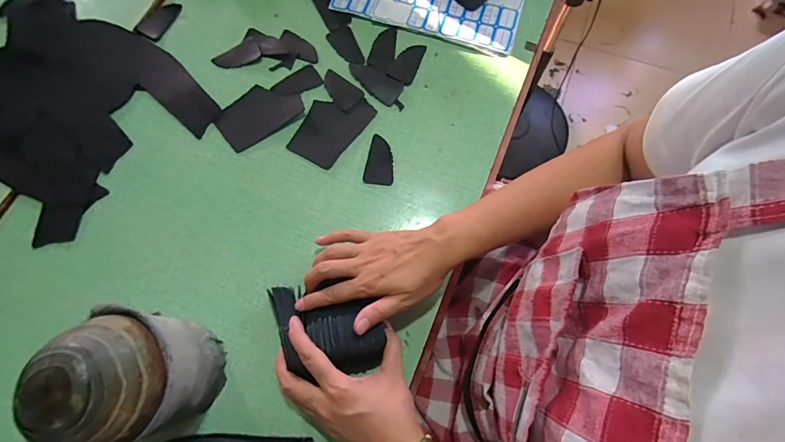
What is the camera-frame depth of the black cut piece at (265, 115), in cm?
51.0
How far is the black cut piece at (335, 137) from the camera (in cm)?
51.1
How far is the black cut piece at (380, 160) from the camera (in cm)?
49.3
